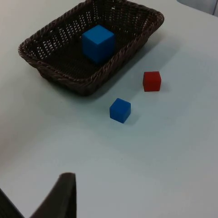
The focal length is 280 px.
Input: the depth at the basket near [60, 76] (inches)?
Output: Depth: 19.7 in.
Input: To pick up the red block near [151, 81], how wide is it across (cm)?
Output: About 3.5 cm across.
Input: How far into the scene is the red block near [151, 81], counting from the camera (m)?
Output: Roughly 0.536 m.
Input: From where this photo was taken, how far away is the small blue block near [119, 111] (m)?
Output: The small blue block near [119, 111] sits about 0.485 m away.
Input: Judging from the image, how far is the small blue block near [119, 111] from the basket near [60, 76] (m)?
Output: Around 0.123 m.
